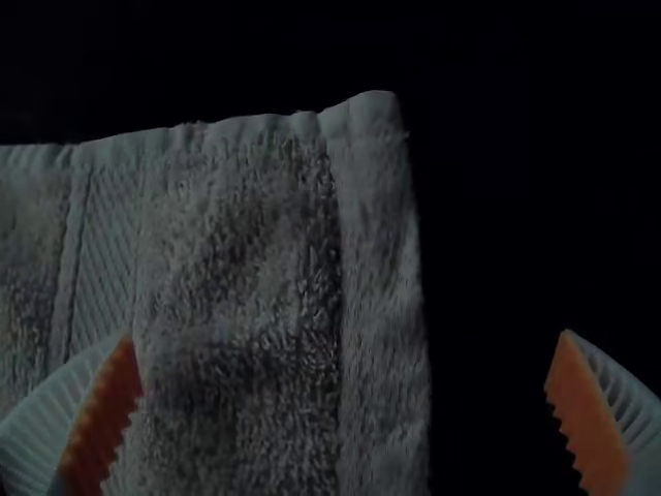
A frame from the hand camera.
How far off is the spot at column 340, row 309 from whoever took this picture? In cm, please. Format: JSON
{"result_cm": 11.5}
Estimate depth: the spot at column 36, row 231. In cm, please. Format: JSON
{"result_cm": 13.0}
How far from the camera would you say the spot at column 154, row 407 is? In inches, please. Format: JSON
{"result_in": 4.5}
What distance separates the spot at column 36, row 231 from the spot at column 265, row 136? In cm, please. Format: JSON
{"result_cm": 6.6}
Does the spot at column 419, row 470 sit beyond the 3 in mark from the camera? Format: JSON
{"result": true}
